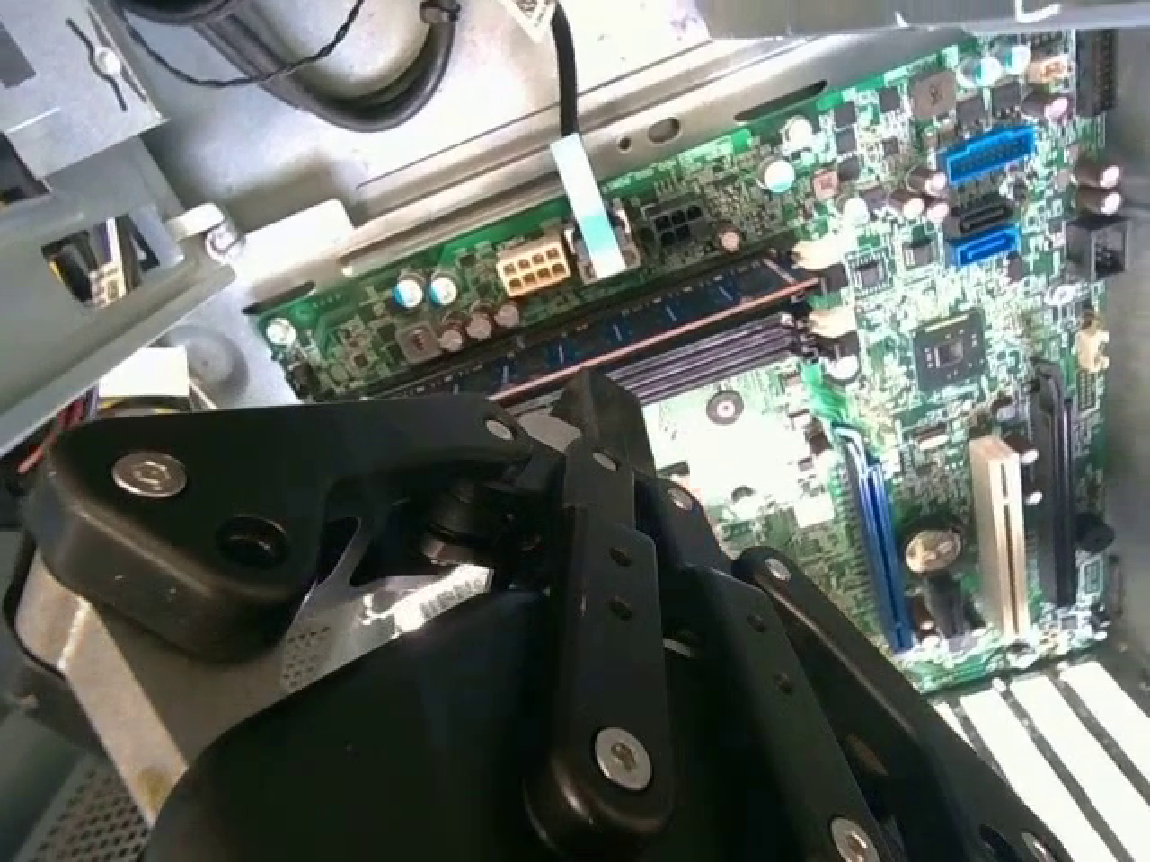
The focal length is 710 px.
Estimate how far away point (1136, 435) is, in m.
0.23
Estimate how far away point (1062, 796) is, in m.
0.25
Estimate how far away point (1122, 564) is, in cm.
26.2
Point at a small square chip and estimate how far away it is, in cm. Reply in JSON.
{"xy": [947, 345], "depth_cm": 22.2}
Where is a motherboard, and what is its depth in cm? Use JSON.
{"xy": [852, 313], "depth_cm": 19.8}
